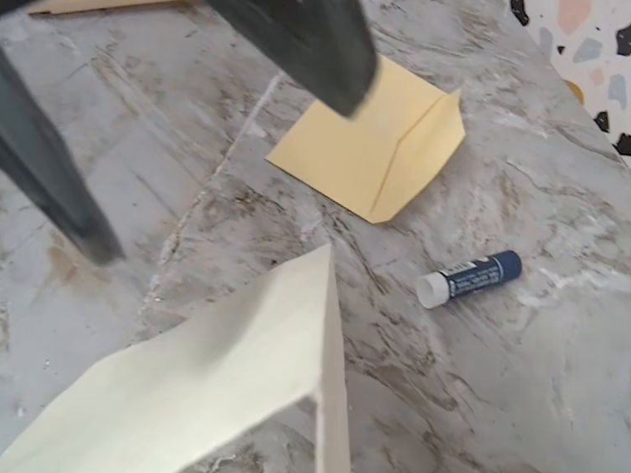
[request] What's the camera's distance to the point at 454,306?
[reply] ~465 millimeters.
[request] Depth of the point at 44,303 from the viewer?
[reply] ~378 millimeters.
[request] How much distance separates the camera from the point at 1,284?
[reply] ~379 millimeters.
[request] Estimate depth: the point at 522,110.
[reply] ~657 millimeters.
